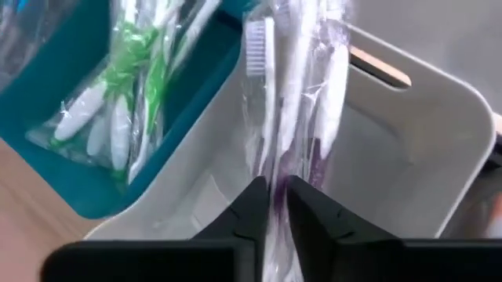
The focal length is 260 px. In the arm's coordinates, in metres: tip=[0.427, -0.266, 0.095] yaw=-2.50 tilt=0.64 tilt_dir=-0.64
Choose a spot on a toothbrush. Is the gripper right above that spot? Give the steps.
Toothbrush: at (260, 32)
Where the gripper would land: (280, 184)
Error right in the picture ≈ -0.009 m
Error up in the picture ≈ 0.074 m
Picture right, in the arm's axes = (cos(yaw), sin(yaw)) = (cos(-2.50), sin(-2.50)) = (-0.801, -0.598)
Picture up, in the arm's axes = (-sin(yaw), cos(yaw)) = (0.598, -0.801)
Move = error right × picture right + error up × picture up = -0.009 × (-0.801, -0.598) + 0.074 × (0.598, -0.801) = (0.051, -0.054) m
Target = tip + move = (0.427, -0.266) + (0.051, -0.054) = (0.478, -0.320) m
Length of the move = √(0.051² + (-0.054)²) = 0.074 m
Lined up (within 0.02 m)? 0.074 ≥ 0.02, so no
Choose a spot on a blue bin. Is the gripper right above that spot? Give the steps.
Blue bin: at (70, 55)
Where the gripper would land: (280, 184)
Error right in the picture ≈ -0.165 m
Error up in the picture ≈ 0.103 m
Picture right, in the arm's axes = (cos(yaw), sin(yaw)) = (cos(-2.50), sin(-2.50)) = (-0.801, -0.598)
Picture up, in the arm's axes = (-sin(yaw), cos(yaw)) = (0.598, -0.801)
Move = error right × picture right + error up × picture up = -0.165 × (-0.801, -0.598) + 0.103 × (0.598, -0.801) = (0.194, 0.016) m
Target = tip + move = (0.427, -0.266) + (0.194, 0.016) = (0.621, -0.250) m
Length of the move = √(0.194² + 0.016²) = 0.195 m
Lined up (within 0.02 m)? 0.195 ≥ 0.02, so no
